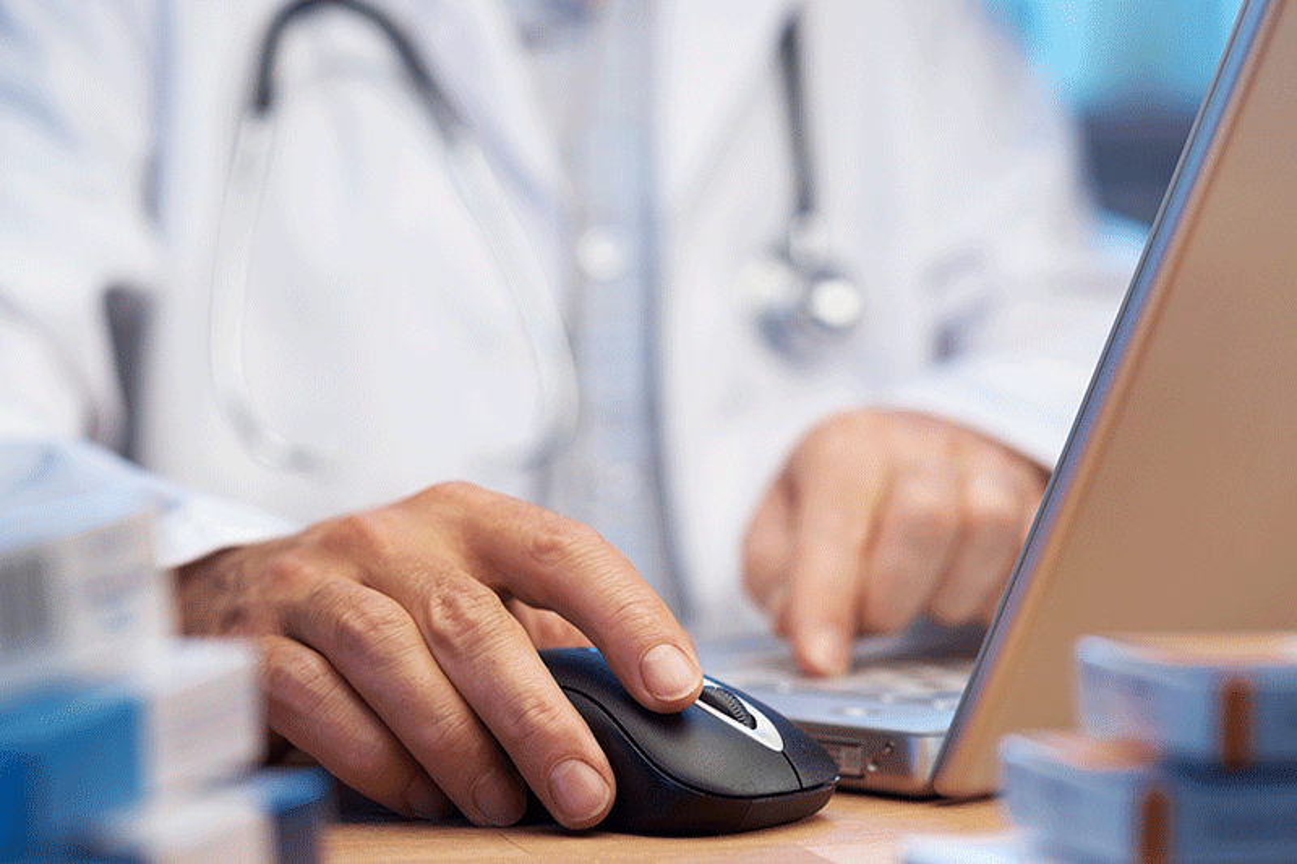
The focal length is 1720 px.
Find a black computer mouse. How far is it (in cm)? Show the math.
Position in the image: (696, 756)
Edge pixels: (540, 655), (822, 804)
Size in pixels = √((822 − 540)² + (804 − 655)²) = 319 px
True size ≈ 8.5 cm
Distance from the camera = focal length × true size ÷ size in pixels = 1720 × 8.5 ÷ 319 = 45.8 cm
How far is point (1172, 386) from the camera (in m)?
0.418
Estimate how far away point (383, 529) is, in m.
0.521
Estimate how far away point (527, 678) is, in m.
0.465
